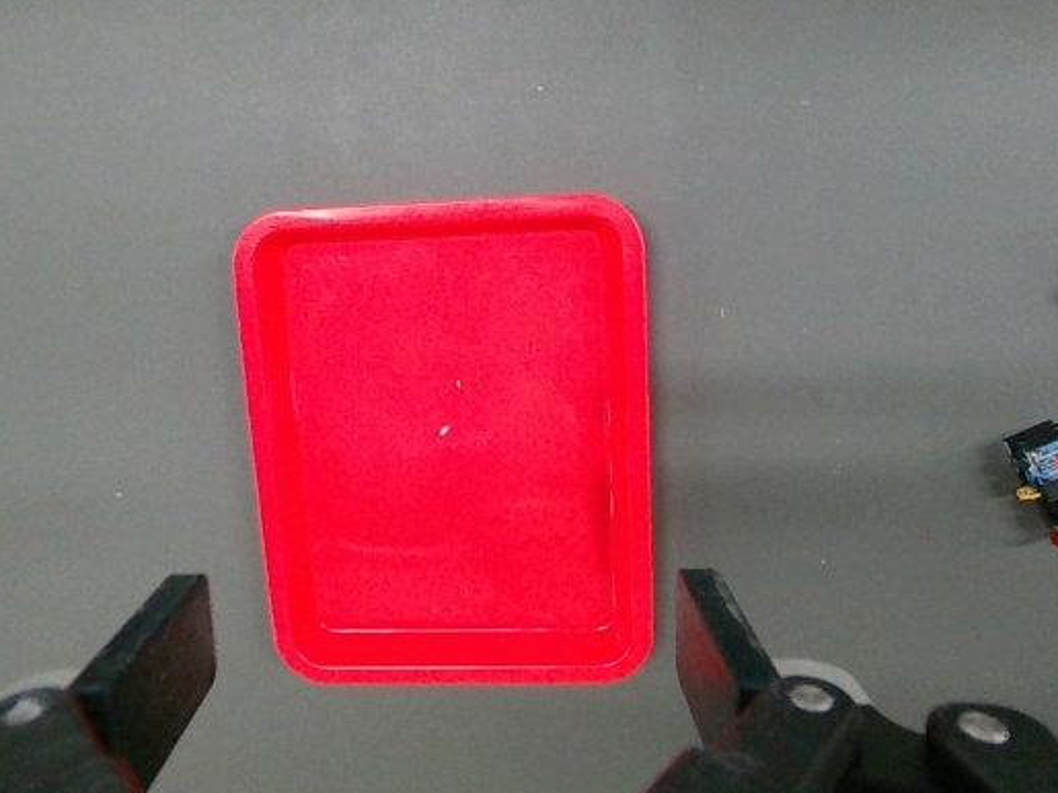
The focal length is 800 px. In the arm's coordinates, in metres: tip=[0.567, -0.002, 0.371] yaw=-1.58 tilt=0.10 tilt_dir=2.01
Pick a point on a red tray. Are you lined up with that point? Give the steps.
Red tray: at (442, 438)
Going straight down, the gripper lands at: (532, 341)
Offset right in the image: about -0.063 m
Offset up in the image: about -0.068 m
Image right, in the arm's axes = (cos(yaw), sin(yaw)) = (cos(-1.58), sin(-1.58)) = (-0.009, -1.000)
Image up, in the arm's axes = (-sin(yaw), cos(yaw)) = (1.000, -0.009)
Move = offset right * image right + offset up * image up = -0.063 * (-0.009, -1.000) + (-0.068) * (1.000, -0.009) = (-0.067, 0.064) m
New position = tip + move = (0.567, -0.002) + (-0.067, 0.064) = (0.500, 0.062) m
Distance to move = sqrt((-0.067)^2 + 0.064^2) = 0.093 m
Lined up (within 0.02 m)? 0.093 >= 0.02, so no
